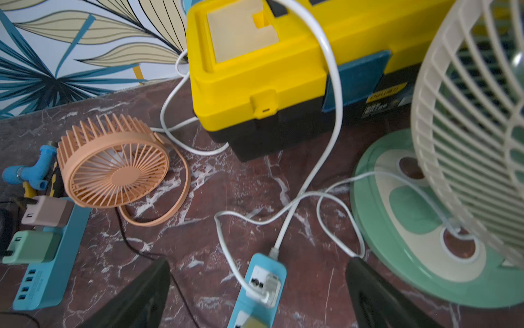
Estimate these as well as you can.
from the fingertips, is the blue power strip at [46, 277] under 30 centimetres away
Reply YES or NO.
NO.
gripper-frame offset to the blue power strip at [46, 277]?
Left: 32.9 centimetres; down: 18.8 centimetres; forward: 11.5 centimetres.
